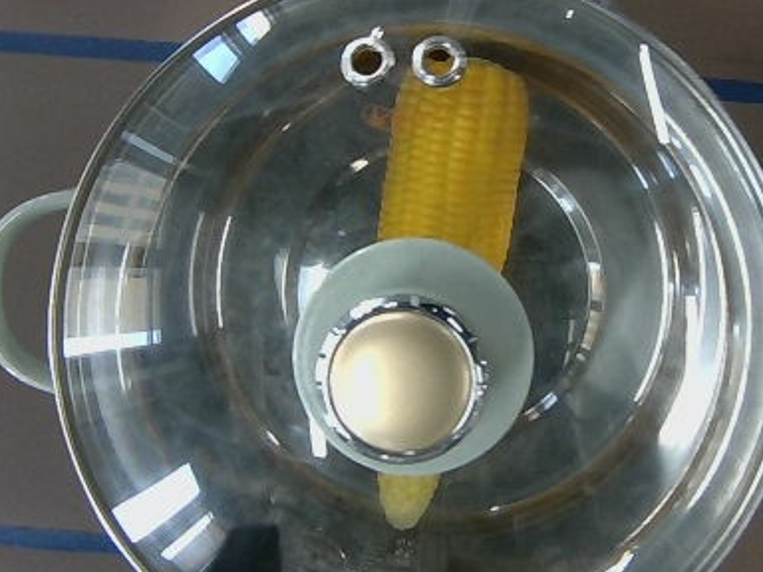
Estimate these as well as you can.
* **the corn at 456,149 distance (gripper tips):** 19.0 cm
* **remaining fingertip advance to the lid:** 10.3 cm
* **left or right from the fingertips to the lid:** left
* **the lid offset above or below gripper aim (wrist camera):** 3.2 cm up
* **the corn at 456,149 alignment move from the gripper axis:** 2.3 cm left, 6.0 cm up
